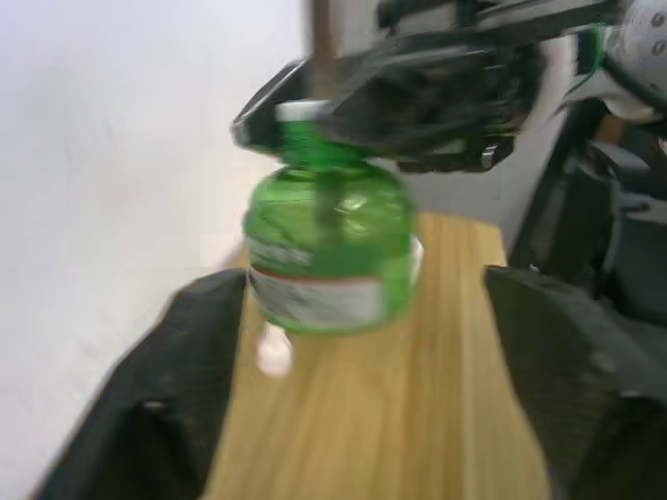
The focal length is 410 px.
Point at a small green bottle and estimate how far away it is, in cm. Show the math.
Position in the image: (329, 223)
Endpoints: (245, 216), (413, 216)
Span in the image = 413 − 245 = 168 px
Real span ≈ 4.3 cm
Distance from the camera = focal length × real span / span in the image = 410 × 4.3 / 168 = 10.5 cm
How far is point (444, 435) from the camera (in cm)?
29.6
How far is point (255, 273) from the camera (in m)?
0.106
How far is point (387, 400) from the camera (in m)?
0.319
